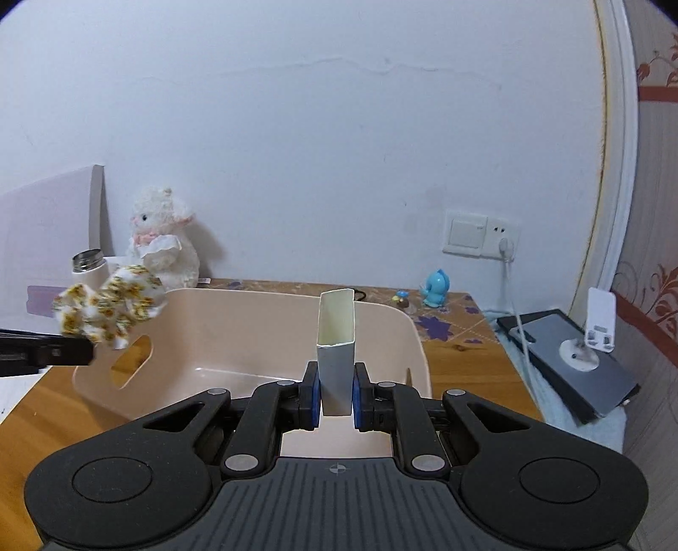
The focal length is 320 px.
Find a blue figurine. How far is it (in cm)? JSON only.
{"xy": [436, 288], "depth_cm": 58.1}
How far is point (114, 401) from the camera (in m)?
0.252
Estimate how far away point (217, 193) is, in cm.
60.2
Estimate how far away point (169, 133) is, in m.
0.540
